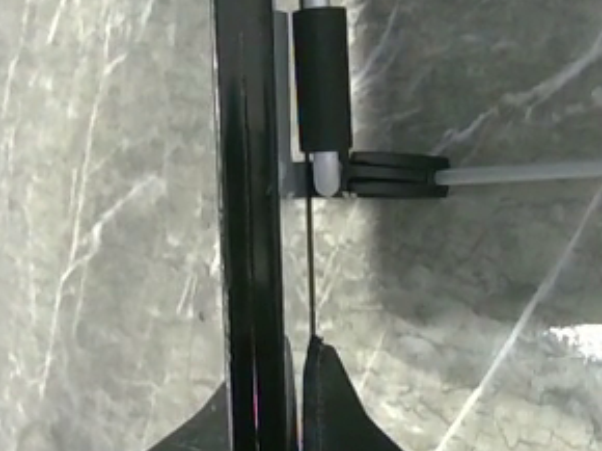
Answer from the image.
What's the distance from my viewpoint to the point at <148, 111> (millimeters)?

420

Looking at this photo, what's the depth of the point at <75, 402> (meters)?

0.530

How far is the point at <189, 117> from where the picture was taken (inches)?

15.2

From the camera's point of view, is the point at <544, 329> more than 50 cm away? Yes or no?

no

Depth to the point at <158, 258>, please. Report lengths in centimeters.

42.3

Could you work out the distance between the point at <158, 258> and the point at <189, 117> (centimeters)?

8.0

